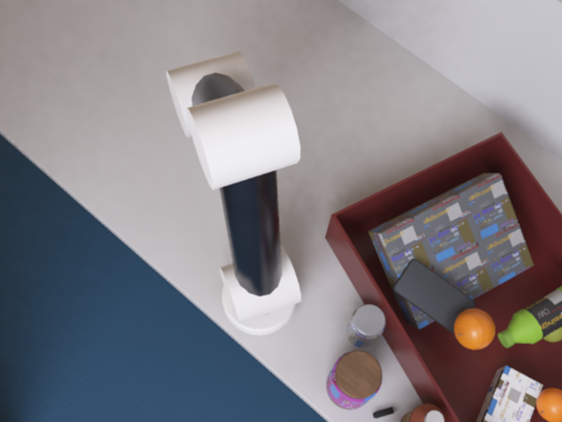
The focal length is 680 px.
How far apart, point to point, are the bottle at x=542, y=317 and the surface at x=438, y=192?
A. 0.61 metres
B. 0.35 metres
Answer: B
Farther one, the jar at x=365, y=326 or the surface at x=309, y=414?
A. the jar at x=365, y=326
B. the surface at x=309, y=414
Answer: B
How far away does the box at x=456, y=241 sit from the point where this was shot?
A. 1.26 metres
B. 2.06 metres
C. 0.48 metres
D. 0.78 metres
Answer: A
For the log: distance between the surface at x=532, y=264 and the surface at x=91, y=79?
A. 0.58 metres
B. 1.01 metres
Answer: B
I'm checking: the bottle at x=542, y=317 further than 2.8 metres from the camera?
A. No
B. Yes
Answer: A
